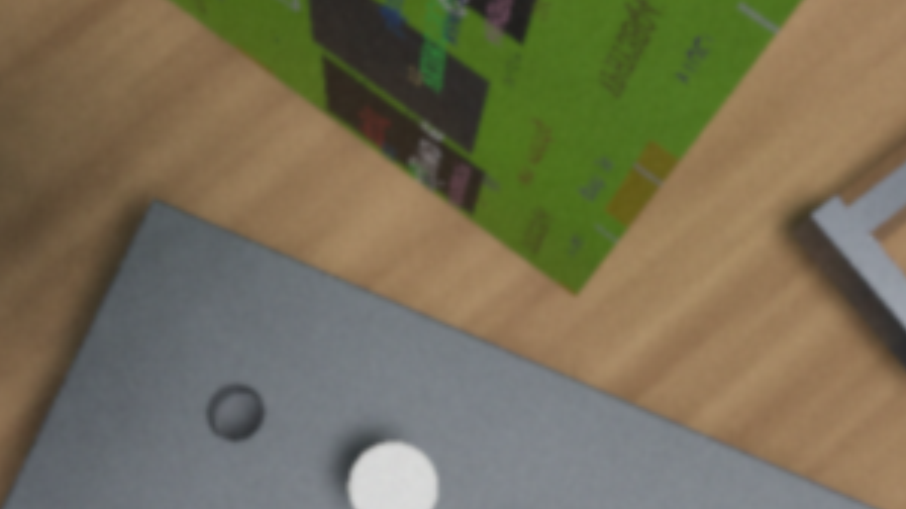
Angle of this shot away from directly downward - 15°
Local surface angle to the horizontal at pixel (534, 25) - 90°
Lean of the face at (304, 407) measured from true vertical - 90°
